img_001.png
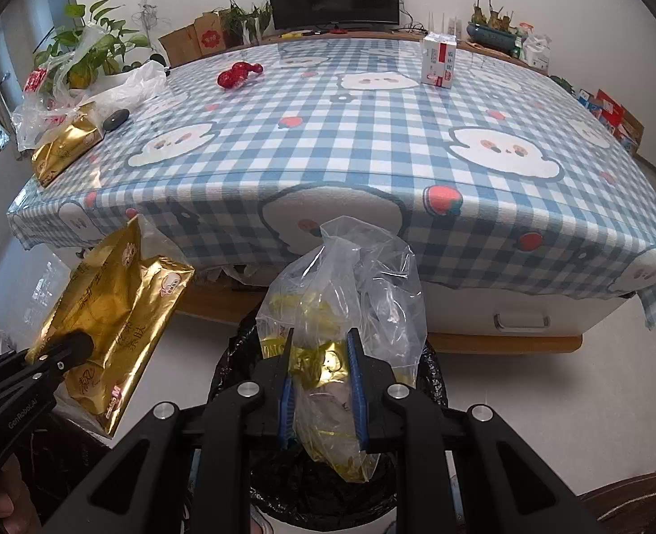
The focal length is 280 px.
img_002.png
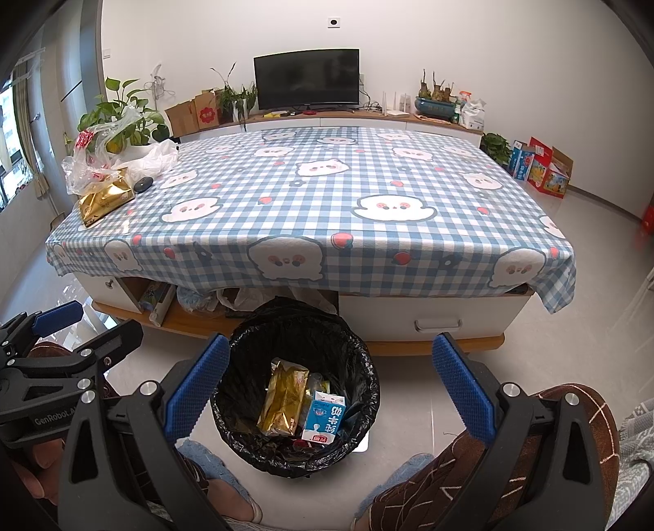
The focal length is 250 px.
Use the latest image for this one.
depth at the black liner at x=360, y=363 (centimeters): 39.8
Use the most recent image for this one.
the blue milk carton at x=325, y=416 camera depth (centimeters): 42.4
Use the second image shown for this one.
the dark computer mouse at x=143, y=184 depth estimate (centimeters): 47.3
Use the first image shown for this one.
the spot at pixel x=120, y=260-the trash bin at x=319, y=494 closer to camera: spot at pixel x=120, y=260
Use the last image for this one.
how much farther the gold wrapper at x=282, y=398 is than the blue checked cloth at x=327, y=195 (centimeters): 9.7
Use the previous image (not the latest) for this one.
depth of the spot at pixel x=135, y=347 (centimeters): 16.1
